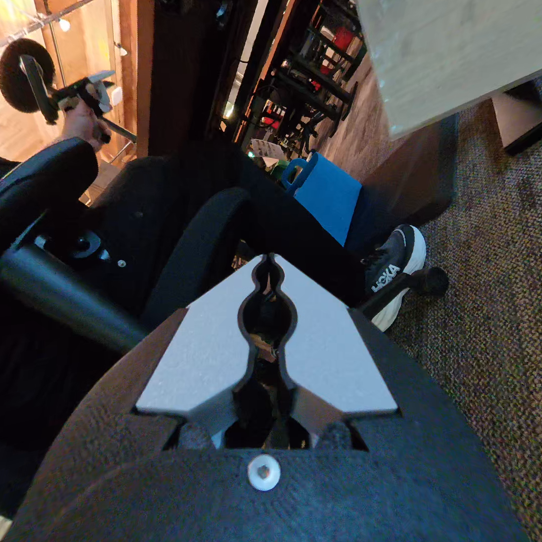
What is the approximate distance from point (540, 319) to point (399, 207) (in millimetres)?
520

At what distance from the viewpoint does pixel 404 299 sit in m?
0.664

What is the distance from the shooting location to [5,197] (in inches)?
10.36

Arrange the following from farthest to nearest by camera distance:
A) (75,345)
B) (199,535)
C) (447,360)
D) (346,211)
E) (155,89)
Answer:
(346,211), (155,89), (447,360), (75,345), (199,535)

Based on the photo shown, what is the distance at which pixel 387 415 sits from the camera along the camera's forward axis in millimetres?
62

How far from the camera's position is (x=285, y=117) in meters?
2.907

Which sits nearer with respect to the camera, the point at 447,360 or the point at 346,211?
the point at 447,360

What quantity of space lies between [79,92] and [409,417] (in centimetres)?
87.6

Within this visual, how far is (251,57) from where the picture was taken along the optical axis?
3.422 feet

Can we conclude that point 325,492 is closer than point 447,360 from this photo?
Yes

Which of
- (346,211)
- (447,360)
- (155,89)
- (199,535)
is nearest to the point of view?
(199,535)

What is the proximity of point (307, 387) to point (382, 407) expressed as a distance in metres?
0.018

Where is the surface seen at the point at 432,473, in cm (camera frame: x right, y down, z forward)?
(3.1, 3.9, 5.2)

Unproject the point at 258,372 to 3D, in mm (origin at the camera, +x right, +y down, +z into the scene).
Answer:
(-28, 226, 594)

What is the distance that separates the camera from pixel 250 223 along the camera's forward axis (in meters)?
0.540

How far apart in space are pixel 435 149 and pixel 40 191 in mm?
957

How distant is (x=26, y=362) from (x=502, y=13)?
81.0cm

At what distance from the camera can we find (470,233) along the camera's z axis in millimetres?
586

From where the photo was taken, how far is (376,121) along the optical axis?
155.5 centimetres

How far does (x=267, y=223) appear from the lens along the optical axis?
1.793 feet

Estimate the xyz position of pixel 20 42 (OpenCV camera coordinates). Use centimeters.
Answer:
(-139.5, -127.1, 157.9)

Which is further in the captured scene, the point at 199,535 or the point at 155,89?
the point at 155,89

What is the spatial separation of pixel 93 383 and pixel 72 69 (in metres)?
5.464
